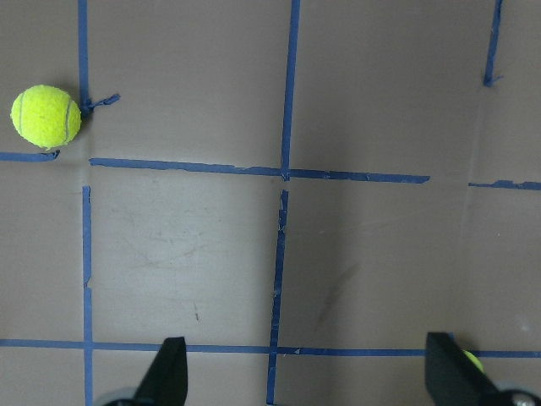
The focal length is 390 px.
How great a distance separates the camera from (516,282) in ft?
1.737

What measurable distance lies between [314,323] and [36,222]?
14.60 inches

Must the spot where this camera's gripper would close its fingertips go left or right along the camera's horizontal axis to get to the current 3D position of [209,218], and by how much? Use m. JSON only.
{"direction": "left", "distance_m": 0.093}

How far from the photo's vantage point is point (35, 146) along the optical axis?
1.503ft

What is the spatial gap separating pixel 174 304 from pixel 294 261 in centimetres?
16.4

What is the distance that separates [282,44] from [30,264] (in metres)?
0.408

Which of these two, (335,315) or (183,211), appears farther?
(335,315)

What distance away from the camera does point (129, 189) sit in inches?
18.69

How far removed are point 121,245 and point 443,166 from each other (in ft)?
1.366

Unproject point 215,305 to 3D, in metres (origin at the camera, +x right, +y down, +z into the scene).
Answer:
(-0.076, 0.134, 0.508)

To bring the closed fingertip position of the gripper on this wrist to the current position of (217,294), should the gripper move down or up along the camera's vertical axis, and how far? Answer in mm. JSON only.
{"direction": "down", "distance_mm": 61}

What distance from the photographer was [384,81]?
47.2cm

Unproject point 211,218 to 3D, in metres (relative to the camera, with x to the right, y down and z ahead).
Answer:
(-0.078, 0.020, 0.488)

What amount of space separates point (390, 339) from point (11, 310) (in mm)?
495

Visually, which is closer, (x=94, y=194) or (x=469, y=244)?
(x=94, y=194)

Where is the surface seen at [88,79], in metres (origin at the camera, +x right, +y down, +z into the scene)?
(-0.214, -0.142, 0.450)

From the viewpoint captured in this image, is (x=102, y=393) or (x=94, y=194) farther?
(x=102, y=393)

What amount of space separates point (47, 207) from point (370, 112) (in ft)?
1.341

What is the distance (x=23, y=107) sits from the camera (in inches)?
15.65

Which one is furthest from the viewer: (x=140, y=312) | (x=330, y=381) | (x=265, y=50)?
(x=330, y=381)

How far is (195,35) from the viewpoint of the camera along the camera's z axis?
17.70 inches

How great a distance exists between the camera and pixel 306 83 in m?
0.467

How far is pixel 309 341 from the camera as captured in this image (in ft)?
1.721

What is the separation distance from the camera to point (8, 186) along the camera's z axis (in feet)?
1.524

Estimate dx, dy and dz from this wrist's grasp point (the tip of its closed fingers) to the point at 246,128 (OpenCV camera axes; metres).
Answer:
(-0.045, -0.148, 0.311)

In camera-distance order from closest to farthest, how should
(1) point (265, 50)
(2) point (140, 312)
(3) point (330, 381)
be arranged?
(1) point (265, 50), (2) point (140, 312), (3) point (330, 381)

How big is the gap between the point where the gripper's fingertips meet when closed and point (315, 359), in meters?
0.402
